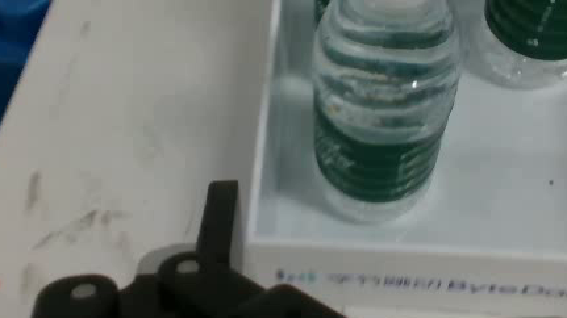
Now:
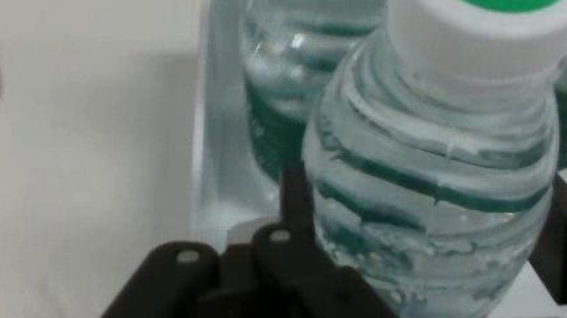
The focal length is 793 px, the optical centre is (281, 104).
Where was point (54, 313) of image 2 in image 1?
[158, 149]
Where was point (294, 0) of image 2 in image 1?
out of view
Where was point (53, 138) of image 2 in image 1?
[160, 23]
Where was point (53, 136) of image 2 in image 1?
[160, 21]
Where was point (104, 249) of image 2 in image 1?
[197, 106]
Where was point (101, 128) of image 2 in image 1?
[199, 17]
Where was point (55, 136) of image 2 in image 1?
[162, 21]
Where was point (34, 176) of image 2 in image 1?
[145, 50]
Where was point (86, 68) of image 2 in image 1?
out of view
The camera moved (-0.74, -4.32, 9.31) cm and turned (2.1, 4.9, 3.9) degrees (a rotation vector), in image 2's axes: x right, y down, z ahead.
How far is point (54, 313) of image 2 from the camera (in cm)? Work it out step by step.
Same point in image 1: (158, 149)
Lens distortion: small
Corrected for the turn = (158, 149) rotated by (-2.1, -4.9, -3.9) degrees = (91, 190)
Parallax in y = 190 - 313 = -123 px
Pixels from centre = 190 - 104 = 86 px
Depth = (focal length × move down - pixels from centre × move ahead) / parallax = (793 × (-4.32) - 86 × 9.31) / (-123) = (-3425.76 - 800.66) / (-123) = -4226.42 / (-123) = 34.4 cm
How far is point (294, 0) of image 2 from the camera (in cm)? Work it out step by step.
Same point in image 1: out of view, so can't triangulate
Depth by eye ≈ 23.2 cm
